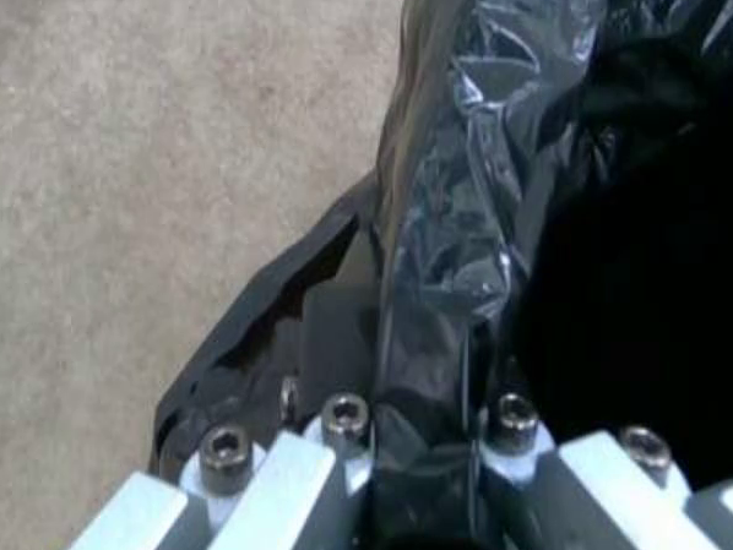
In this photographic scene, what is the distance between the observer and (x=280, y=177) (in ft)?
1.81

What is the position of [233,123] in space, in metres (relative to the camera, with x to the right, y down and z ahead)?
(-0.127, -0.109, 0.566)

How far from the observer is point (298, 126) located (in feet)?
1.90

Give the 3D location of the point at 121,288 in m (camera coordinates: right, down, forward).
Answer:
(-0.200, 0.008, 0.479)

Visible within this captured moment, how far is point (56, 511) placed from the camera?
0.41m

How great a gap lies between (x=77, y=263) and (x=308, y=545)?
1.527ft

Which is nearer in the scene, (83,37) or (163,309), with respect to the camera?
(163,309)

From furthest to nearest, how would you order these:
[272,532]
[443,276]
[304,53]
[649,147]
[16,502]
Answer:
1. [304,53]
2. [16,502]
3. [649,147]
4. [443,276]
5. [272,532]

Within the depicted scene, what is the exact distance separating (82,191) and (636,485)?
1.692ft

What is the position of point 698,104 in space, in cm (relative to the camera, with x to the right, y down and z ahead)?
(9.8, -3.8, 18.1)

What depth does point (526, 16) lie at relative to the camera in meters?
0.12

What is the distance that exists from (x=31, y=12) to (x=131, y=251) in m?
0.24

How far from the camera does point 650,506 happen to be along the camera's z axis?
0.253 feet

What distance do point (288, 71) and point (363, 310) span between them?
519mm

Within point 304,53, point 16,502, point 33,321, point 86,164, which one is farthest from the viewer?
point 304,53

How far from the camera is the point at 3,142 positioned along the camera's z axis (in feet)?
1.67

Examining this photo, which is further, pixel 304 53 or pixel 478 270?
pixel 304 53

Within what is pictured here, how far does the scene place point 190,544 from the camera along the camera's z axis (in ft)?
0.26

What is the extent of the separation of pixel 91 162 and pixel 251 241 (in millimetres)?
155

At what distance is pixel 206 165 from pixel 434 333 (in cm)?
47.7

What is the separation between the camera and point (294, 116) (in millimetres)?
582

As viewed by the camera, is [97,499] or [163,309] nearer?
[97,499]

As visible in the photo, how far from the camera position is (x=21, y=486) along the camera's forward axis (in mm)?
408
